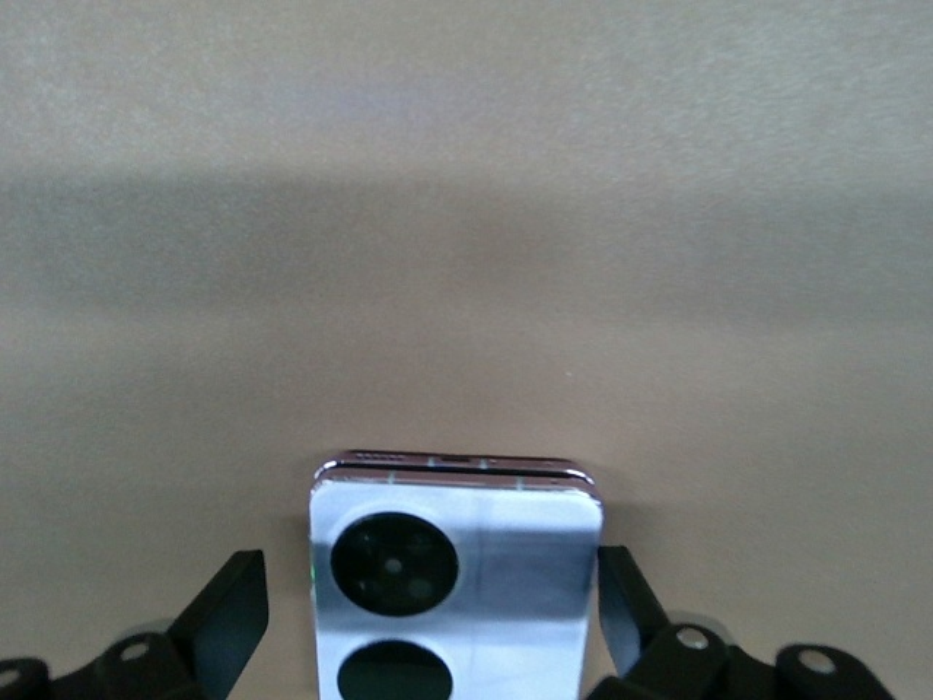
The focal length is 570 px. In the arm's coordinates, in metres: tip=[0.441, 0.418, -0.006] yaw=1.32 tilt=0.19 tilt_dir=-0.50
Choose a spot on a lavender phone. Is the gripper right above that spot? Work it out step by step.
Lavender phone: at (481, 569)
Spot straight below the gripper: (432, 557)
Gap right in the picture ≈ 0.014 m
Gap up in the picture ≈ 0.012 m, after correcting for the viewing angle (in raw pixels, the point is below the landing spot)
Picture right, in the arm's axes = (cos(yaw), sin(yaw)) = (cos(1.32), sin(1.32)) = (0.248, 0.969)
Picture up, in the arm's axes = (-sin(yaw), cos(yaw)) = (-0.969, 0.248)
Move = gap right * picture right + gap up * picture up = 0.014 * (0.248, 0.969) + 0.012 * (-0.969, 0.248) = (-0.008, 0.017) m
Goal = tip + move = (0.441, 0.418) + (-0.008, 0.017) = (0.433, 0.435) m
Length of the move = sqrt((-0.008)^2 + 0.017^2) = 0.019 m
Lined up (within 0.02 m)? 0.019 < 0.02, so yes
